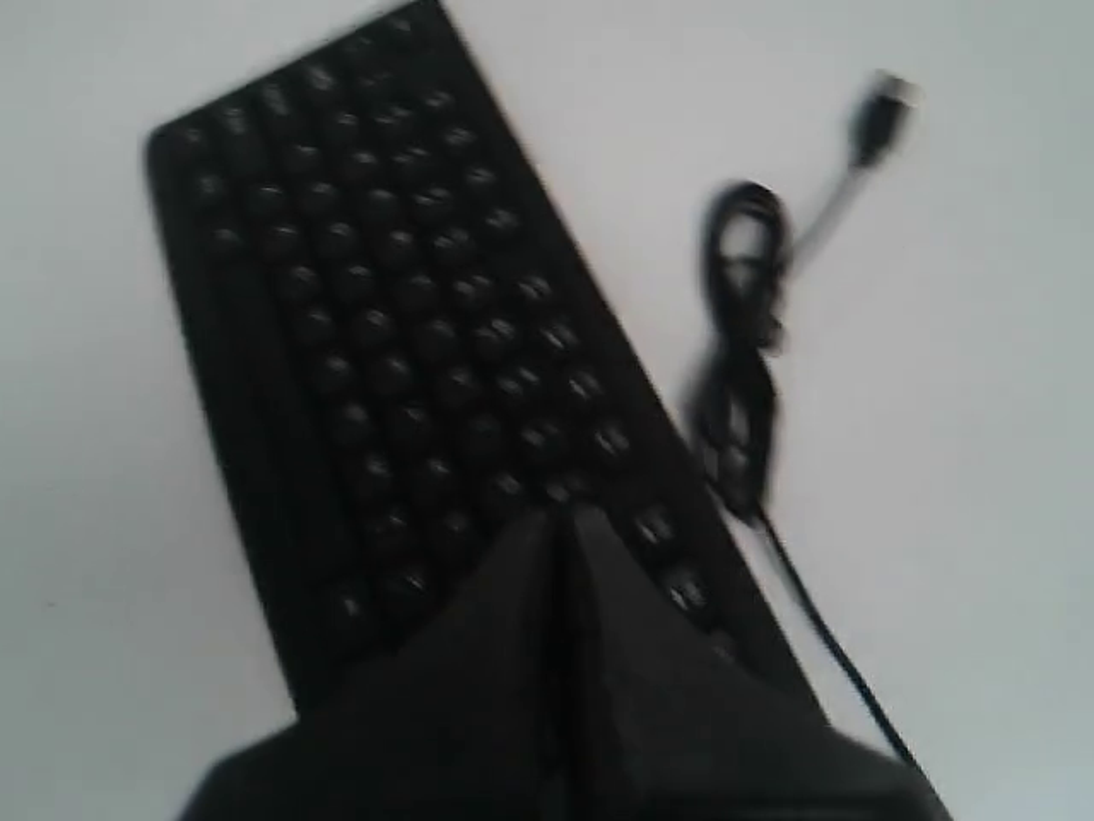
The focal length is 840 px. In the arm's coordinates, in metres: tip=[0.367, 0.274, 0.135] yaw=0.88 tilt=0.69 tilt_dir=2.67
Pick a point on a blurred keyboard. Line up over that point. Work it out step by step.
Blurred keyboard: pixel (395, 327)
Where the gripper would land: (622, 634)
Gap right in the image ~ -0.075 m
Gap up in the image ~ 0.098 m
Image right, in the arm's axes = (cos(yaw), sin(yaw)) = (cos(0.88), sin(0.88)) = (0.637, 0.771)
Image up, in the arm's axes = (-sin(yaw), cos(yaw)) = (-0.771, 0.637)
Move = gap right * image right + gap up * image up = -0.075 * (0.637, 0.771) + 0.098 * (-0.771, 0.637) = (-0.123, 0.005) m
Target = tip + move = (0.367, 0.274) + (-0.123, 0.005) = (0.244, 0.279) m
Length of the move = sqrt((-0.123)**2 + 0.005**2) = 0.123 m
Lined up before moving (within 0.02 m)? 0.123 >= 0.02, so no
